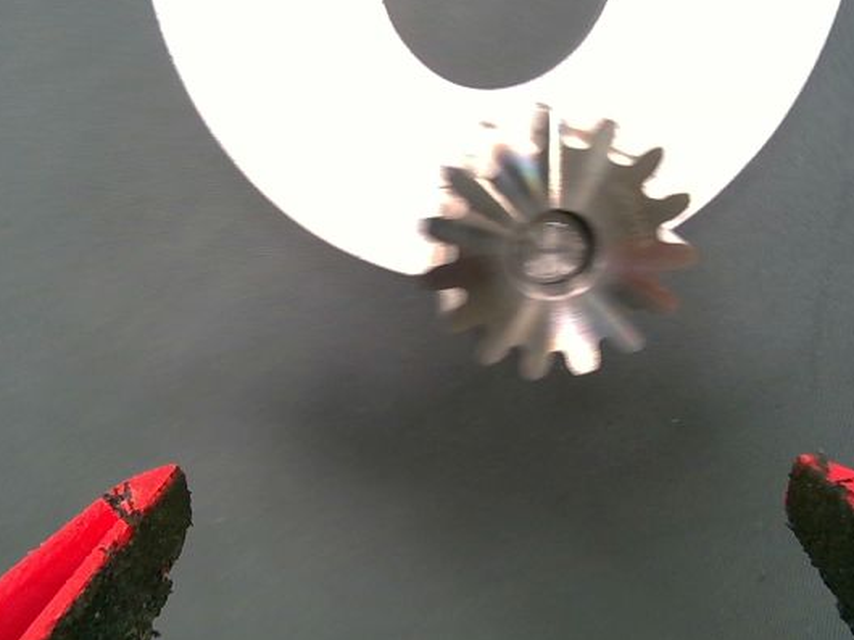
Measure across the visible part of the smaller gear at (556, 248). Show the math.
True span ≈ 4.0 cm
Edge pixels: (448, 319), (643, 193)
Span in the image = √((643 - 448)² + (319 - 193)²) = 232 px
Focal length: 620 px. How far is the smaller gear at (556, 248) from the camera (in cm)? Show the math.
Depth = focal length × true span / span in the image = 620 × 4.0 / 232 = 10.7 cm
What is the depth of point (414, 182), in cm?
13.6
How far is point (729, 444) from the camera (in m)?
0.166
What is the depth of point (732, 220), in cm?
14.4
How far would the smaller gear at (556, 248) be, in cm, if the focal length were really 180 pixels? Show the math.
Depth = focal length × true span / span in the image = 180 × 4.0 / 232 = 3.1 cm
